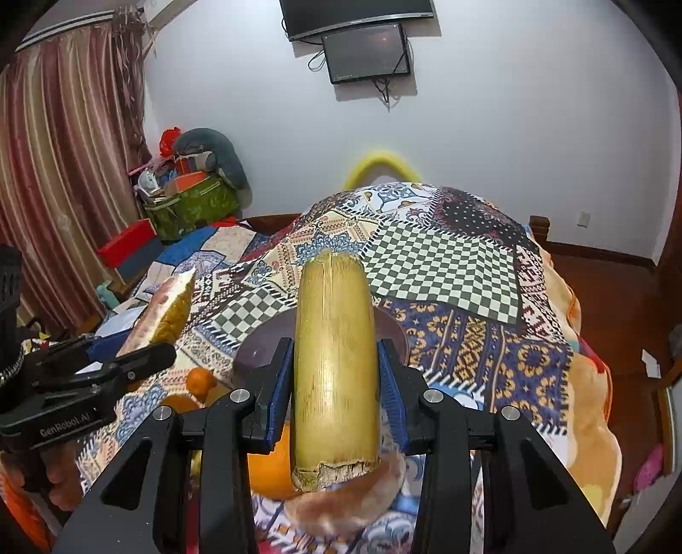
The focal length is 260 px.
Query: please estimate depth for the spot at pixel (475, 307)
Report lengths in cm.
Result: around 31.1 cm
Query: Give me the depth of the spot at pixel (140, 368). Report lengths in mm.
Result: around 120 mm
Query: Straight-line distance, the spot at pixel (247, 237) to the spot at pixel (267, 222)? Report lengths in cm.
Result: around 9.8 cm
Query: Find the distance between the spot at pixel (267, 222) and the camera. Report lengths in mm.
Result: around 995 mm
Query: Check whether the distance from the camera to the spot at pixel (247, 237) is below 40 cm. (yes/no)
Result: no
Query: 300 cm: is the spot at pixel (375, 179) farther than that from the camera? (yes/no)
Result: no
